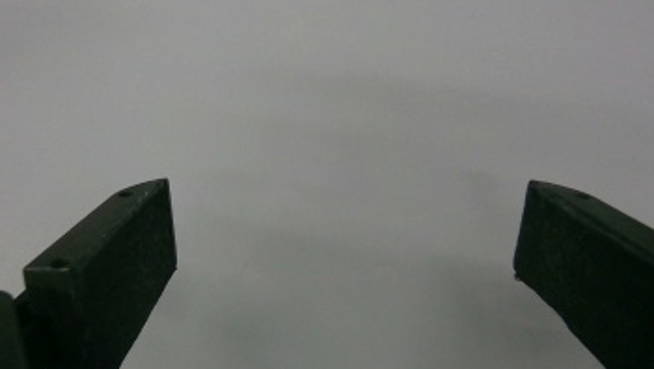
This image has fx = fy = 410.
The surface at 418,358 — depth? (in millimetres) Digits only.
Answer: 107
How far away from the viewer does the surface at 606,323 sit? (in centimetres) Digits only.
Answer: 7.1
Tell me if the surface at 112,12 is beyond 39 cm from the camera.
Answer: No
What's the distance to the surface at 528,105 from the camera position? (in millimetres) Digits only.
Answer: 146
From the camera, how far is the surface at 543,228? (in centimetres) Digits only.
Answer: 8.3
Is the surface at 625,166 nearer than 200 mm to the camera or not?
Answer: Yes
